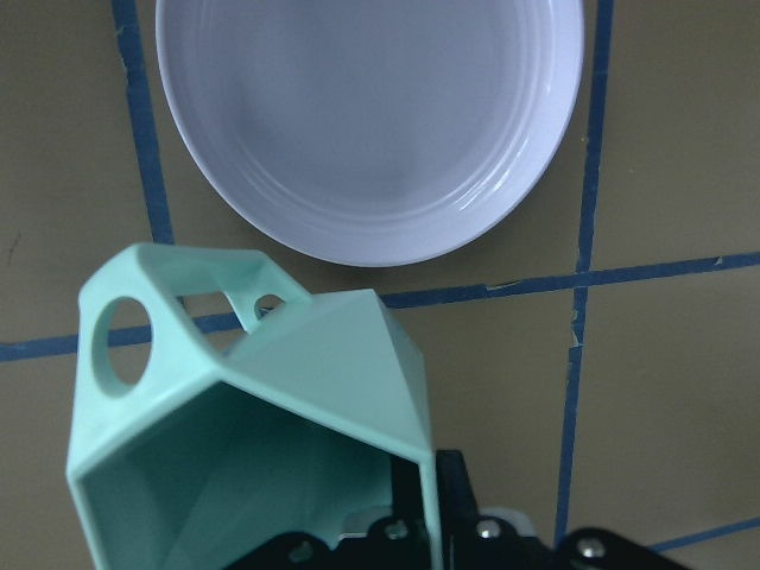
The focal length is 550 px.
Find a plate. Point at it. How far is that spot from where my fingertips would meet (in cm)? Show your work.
Where the fingertips would meet: pixel (425, 484), depth ≈ 16.0 cm
Plate: pixel (373, 131), depth ≈ 28.4 cm
Ahead = object depth - fingertip depth = 28.4 - 16.0 = 12.4 cm
Right of the fingertips ≈ -1.7 cm
Down from the fingertips ≈ -13.8 cm
Total distance = sqrt(ahead^2 + right^2 + down^2) = sqrt(12.4^2 + (-1.7)^2 + (-13.8)^2) = 18.6 cm
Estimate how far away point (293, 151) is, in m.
0.276
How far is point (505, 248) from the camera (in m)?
0.328
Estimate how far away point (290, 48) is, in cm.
26.2
